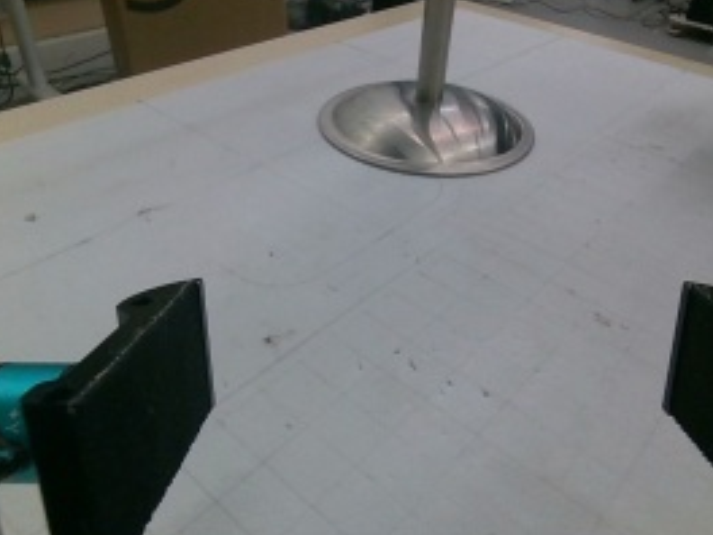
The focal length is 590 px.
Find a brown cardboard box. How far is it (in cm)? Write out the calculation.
Pixel: (187, 6)
Opposite edges: (106, 17), (284, 17)
Size in the image = 284 - 106 = 178 px
Physical size ≈ 54.1 cm
Distance from the camera = focal length · physical size / size in the image = 590 · 54.1 / 178 = 179.3 cm
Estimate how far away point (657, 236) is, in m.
0.318
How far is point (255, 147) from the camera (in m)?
0.368
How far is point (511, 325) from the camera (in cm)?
25.5
